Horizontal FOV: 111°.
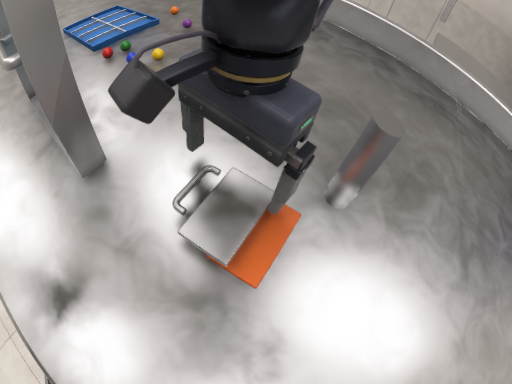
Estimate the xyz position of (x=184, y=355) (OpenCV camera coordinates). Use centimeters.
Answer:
(-6.5, 14.9, 20.2)

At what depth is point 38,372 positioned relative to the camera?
684 mm

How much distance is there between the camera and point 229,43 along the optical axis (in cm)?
13.1

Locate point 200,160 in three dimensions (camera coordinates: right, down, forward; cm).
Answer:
(-6.8, -3.9, 31.9)

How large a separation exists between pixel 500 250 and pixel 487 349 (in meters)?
0.186

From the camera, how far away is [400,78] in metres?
0.546

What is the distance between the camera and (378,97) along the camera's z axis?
0.469 m

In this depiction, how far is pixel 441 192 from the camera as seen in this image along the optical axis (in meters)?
0.360

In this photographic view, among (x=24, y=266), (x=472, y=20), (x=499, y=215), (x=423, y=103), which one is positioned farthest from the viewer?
(x=472, y=20)

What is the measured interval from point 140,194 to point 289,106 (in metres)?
0.202

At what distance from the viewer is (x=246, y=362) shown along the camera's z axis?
8.16 inches

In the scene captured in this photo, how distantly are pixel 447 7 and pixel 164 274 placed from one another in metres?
2.230

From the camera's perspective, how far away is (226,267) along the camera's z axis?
249mm

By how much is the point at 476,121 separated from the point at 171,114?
76.7cm

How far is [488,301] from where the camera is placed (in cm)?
26.5

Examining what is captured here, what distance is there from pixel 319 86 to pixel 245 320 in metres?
0.404

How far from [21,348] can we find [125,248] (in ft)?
4.095

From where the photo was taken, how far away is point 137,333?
0.671 ft

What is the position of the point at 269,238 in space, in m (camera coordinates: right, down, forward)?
(0.014, 0.048, 0.272)

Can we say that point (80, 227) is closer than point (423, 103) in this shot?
Yes

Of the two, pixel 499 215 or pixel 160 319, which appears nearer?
pixel 160 319

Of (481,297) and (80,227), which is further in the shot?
(481,297)

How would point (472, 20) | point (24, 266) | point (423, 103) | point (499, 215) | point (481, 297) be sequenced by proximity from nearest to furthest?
point (24, 266), point (481, 297), point (499, 215), point (423, 103), point (472, 20)
